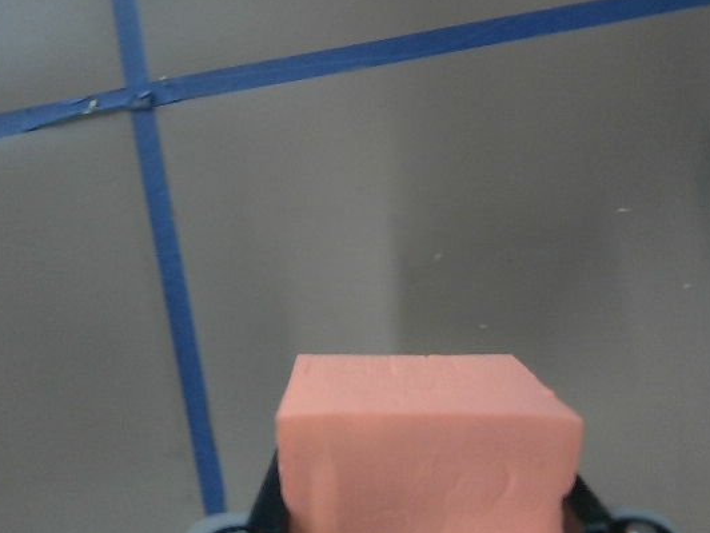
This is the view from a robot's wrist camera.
Q1. Compute the depth of point <290, 158> in camera coordinates. (in inches)
A1. 9.9 inches.

Q2. Distance of point <6, 406> from the lens in inches?
A2. 10.4 inches.

Q3. What's the depth of point <192, 294> in this frame in inches?
A3. 10.1 inches.

Q4. For point <204, 325> and point <354, 468>, which is farther from the camera?
A4. Point <204, 325>.

